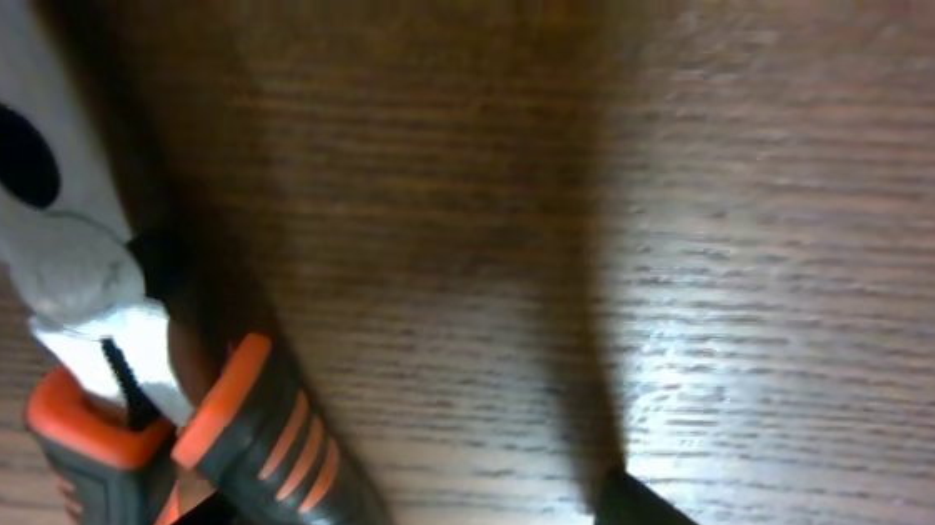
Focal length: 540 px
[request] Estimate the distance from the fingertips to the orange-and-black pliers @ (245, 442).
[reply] Right now, the orange-and-black pliers @ (245, 442) are 3.8 centimeters from the gripper tips.
